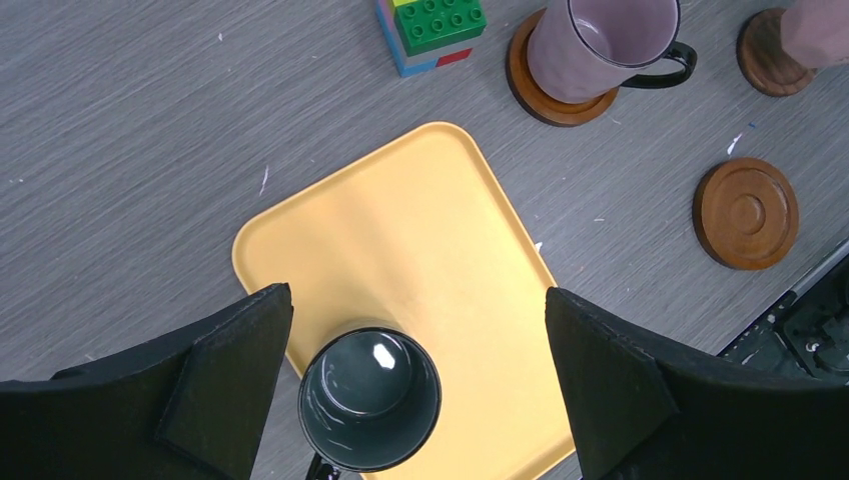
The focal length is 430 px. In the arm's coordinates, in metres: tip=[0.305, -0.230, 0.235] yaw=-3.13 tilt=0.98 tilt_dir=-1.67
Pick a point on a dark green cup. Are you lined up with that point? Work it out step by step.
Dark green cup: at (367, 398)
Going straight down, the gripper lands at: (379, 288)
Offset right in the image ≈ -0.008 m
Offset up in the image ≈ -0.088 m
Image right, in the arm's axes = (cos(yaw), sin(yaw)) = (cos(-3.13), sin(-3.13)) = (-1.000, -0.012)
Image up, in the arm's axes = (-sin(yaw), cos(yaw)) = (0.012, -1.000)
Move = offset right * image right + offset up * image up = -0.008 * (-1.000, -0.012) + (-0.088) * (0.012, -1.000) = (0.007, 0.088) m
Target = tip + move = (0.305, -0.230) + (0.007, 0.088) = (0.312, -0.142) m
Length of the move = sqrt(0.007^2 + 0.088^2) = 0.088 m
Lined up (within 0.02 m)? 0.088 >= 0.02, so no
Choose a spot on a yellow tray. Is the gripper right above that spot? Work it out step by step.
Yellow tray: at (401, 230)
Going straight down, the gripper lands at: (379, 288)
Offset right in the image ≈ 0.019 m
Offset up in the image ≈ 0.049 m
Image right, in the arm's axes = (cos(yaw), sin(yaw)) = (cos(-3.13), sin(-3.13)) = (-1.000, -0.012)
Image up, in the arm's axes = (-sin(yaw), cos(yaw)) = (0.012, -1.000)
Move = offset right * image right + offset up * image up = 0.019 * (-1.000, -0.012) + 0.049 * (0.012, -1.000) = (-0.018, -0.049) m
Target = tip + move = (0.305, -0.230) + (-0.018, -0.049) = (0.287, -0.279) m
Length of the move = sqrt((-0.018)^2 + (-0.049)^2) = 0.052 m
Lined up (within 0.02 m)? 0.052 >= 0.02, so no
